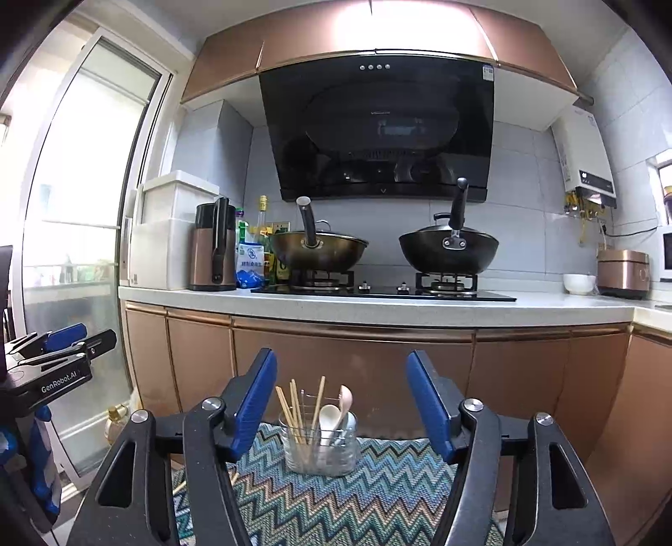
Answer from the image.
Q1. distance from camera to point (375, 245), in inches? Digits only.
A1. 43.1

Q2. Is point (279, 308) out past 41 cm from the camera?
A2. Yes.

